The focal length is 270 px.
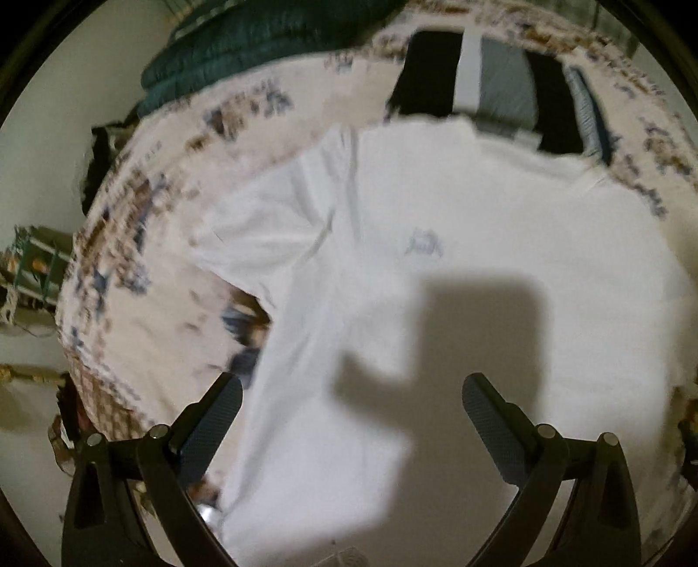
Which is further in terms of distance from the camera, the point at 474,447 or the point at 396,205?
the point at 396,205

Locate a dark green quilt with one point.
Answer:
(244,56)

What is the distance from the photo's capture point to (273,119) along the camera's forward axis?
1.011 feet

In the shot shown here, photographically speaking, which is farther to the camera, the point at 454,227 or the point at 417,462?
the point at 454,227

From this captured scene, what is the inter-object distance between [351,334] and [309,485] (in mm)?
129

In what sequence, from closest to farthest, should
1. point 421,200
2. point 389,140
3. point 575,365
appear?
1. point 575,365
2. point 421,200
3. point 389,140

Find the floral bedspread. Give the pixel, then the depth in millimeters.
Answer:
[166, 315], 252 millimeters

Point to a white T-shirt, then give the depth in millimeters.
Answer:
(457,270), 200 millimeters

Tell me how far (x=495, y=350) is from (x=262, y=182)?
0.925 ft

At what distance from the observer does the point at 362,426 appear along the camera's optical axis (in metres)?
0.179

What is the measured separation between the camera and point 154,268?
0.280 metres

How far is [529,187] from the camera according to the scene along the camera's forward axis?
8.12 inches

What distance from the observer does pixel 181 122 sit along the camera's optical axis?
40.8 cm

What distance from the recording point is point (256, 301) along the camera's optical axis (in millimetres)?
229

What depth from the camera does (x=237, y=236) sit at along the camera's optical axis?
0.836 feet

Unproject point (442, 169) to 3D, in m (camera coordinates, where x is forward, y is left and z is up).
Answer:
(0.230, -0.089, 0.122)

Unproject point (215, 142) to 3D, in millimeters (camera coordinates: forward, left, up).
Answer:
(328, 213, 238)

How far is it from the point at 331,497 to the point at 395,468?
5.8 centimetres

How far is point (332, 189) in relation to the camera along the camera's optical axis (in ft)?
0.805

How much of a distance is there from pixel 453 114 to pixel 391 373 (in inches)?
10.82
